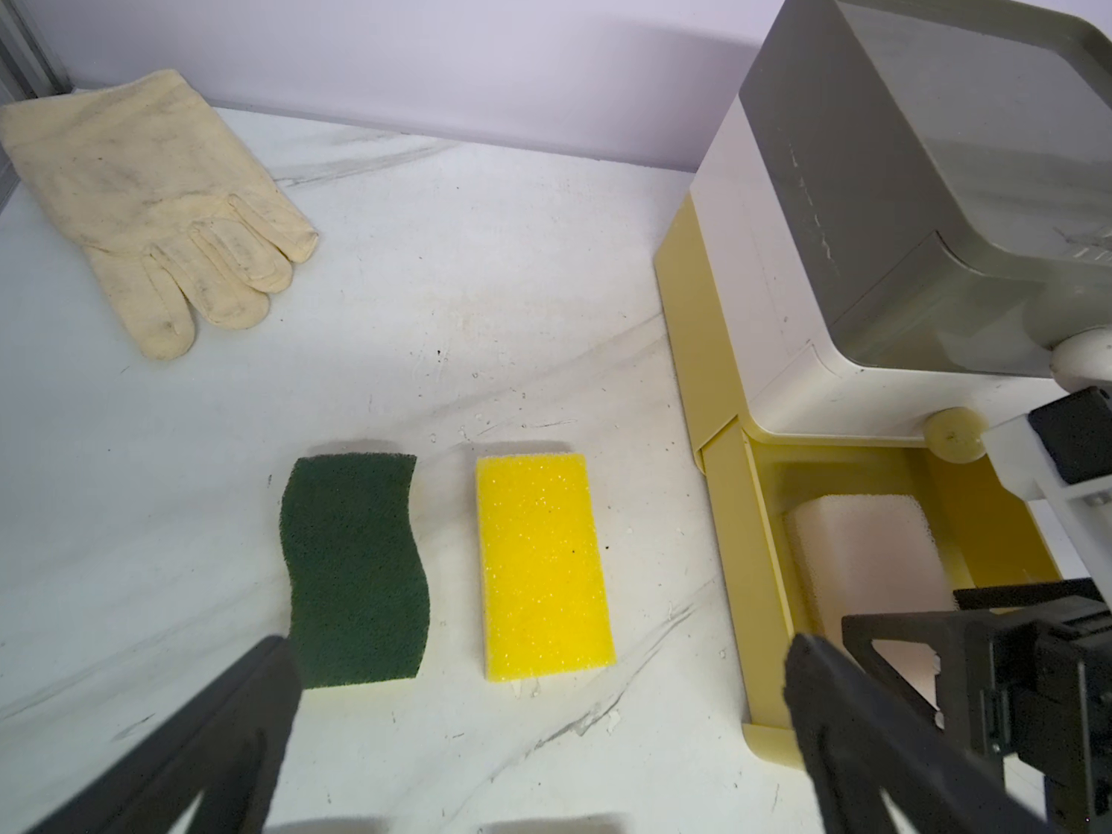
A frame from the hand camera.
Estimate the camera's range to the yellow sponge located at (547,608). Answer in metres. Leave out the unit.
0.276
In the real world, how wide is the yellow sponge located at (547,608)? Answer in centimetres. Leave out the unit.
6.8
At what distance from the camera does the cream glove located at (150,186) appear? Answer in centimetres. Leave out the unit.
36.5
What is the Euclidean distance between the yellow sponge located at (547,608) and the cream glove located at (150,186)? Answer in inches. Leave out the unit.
15.4
